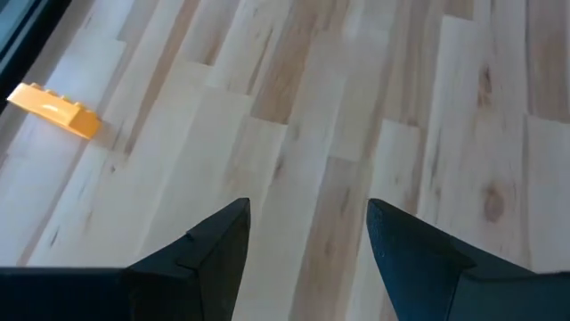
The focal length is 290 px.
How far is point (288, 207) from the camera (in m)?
0.256
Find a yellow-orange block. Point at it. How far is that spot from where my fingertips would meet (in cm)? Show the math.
Where the fingertips would meet: at (313, 213), depth ≈ 11.0 cm
Yellow-orange block: at (66, 112), depth ≈ 24.9 cm
Forward = object depth - fingertip depth = 24.9 - 11.0 = 13.9 cm
Right of the fingertips ≈ -20.3 cm
Down from the fingertips ≈ -6.3 cm
Straight-line distance = √(forward² + right² + down²) = √(13.9² + (-20.3)² + (-6.3)²) = 25.4 cm
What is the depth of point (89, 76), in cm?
29.5
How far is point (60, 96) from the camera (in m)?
0.256
